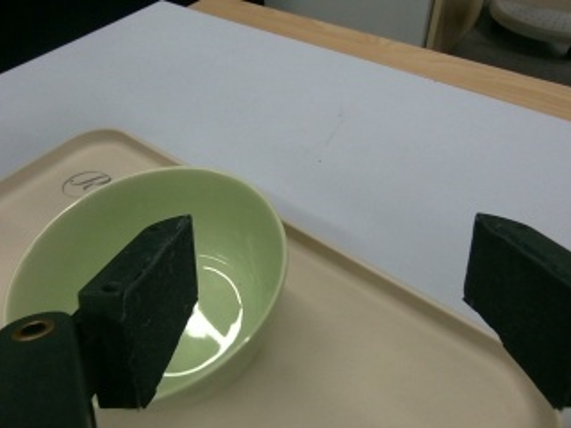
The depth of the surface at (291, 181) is 291 millimeters.
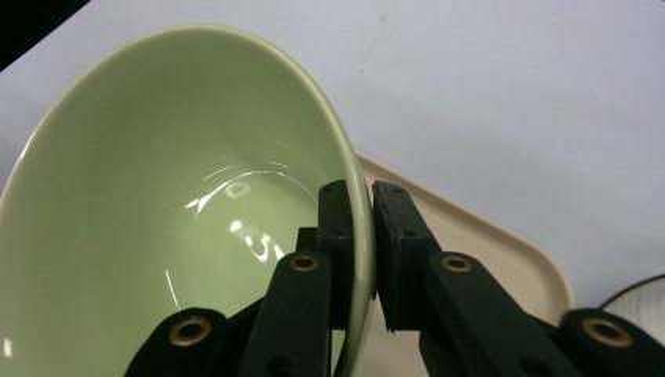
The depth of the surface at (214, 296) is 152 millimeters.
